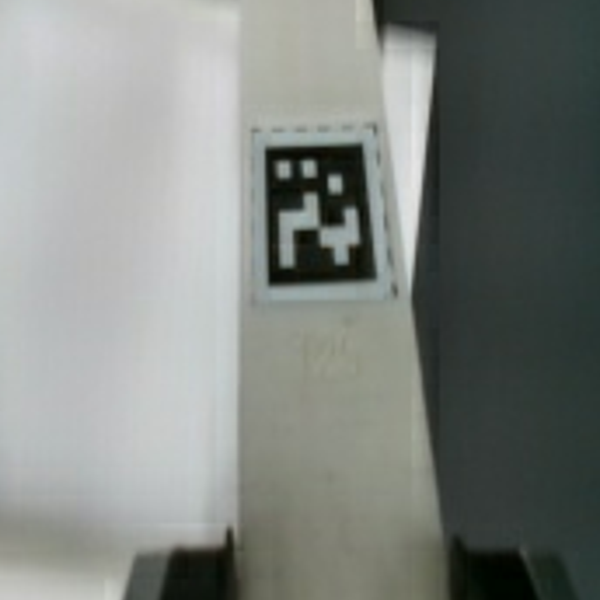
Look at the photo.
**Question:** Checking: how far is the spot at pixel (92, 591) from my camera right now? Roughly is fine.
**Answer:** 244 millimeters

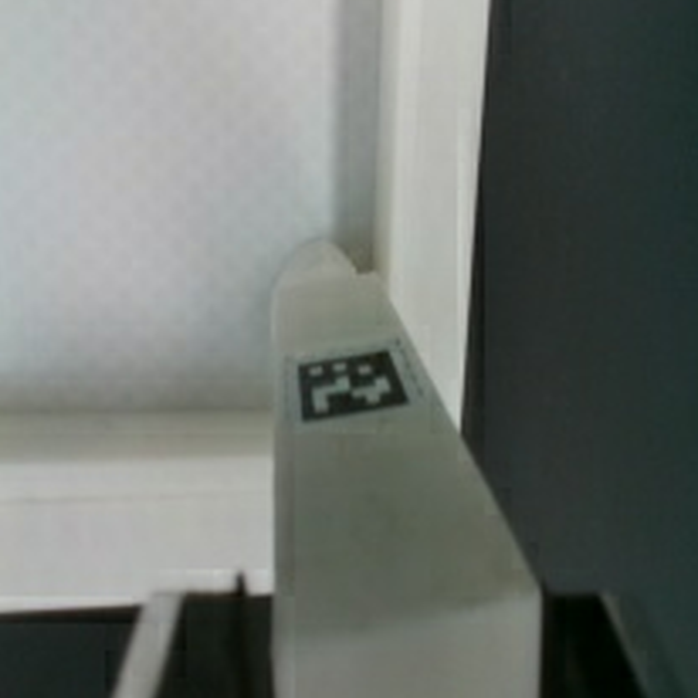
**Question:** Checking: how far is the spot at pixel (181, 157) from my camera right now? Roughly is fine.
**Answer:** 177 millimeters

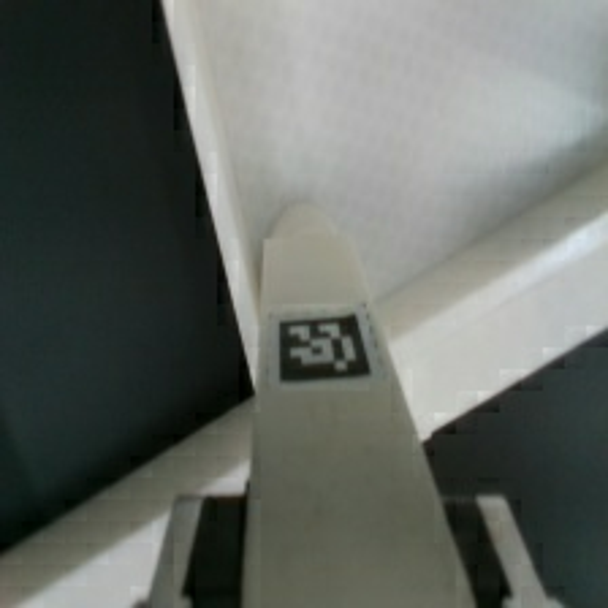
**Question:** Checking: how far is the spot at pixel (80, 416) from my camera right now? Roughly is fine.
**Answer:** 188 millimeters

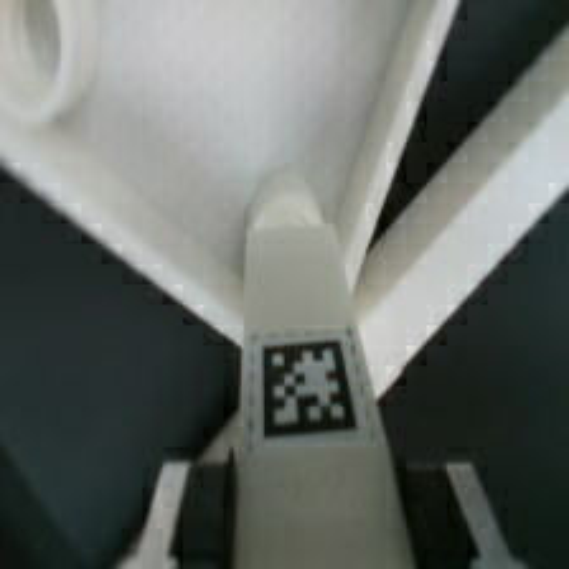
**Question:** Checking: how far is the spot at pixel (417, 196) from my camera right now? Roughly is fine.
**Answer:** 182 millimeters

